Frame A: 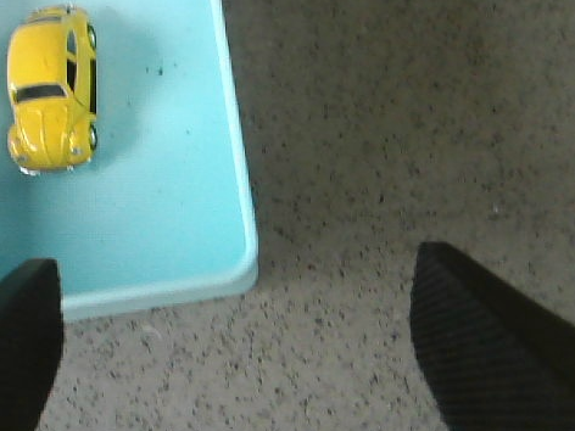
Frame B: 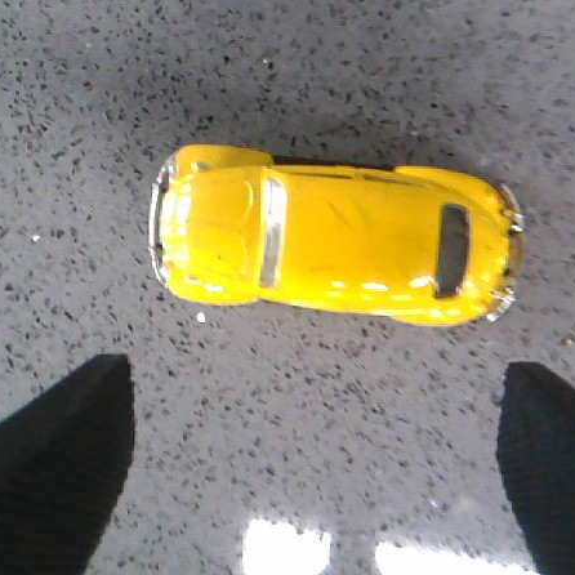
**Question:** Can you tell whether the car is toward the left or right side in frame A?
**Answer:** left

